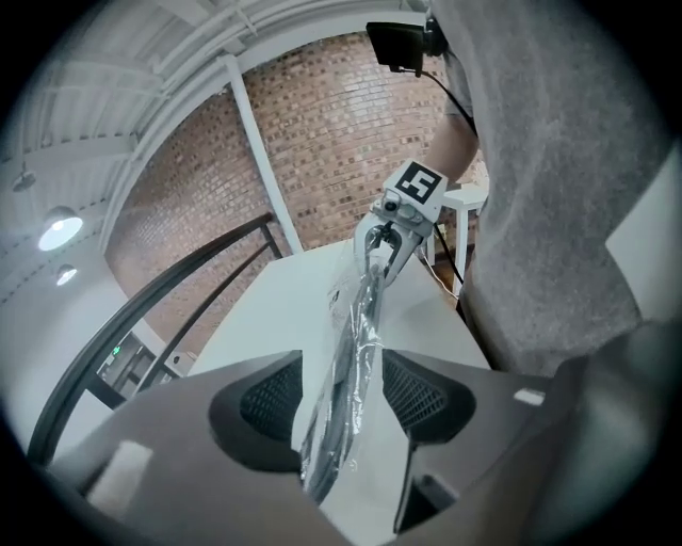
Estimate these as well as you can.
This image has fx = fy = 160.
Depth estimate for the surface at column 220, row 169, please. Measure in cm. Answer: Roughly 117.1 centimeters.
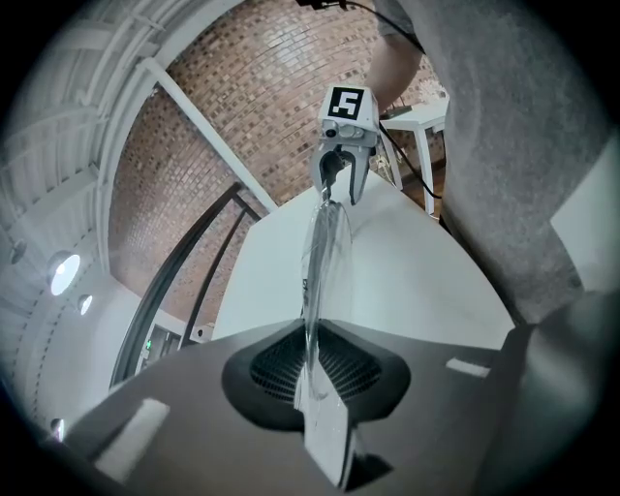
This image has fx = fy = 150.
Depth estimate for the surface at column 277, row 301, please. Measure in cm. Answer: Roughly 30.1 centimeters.
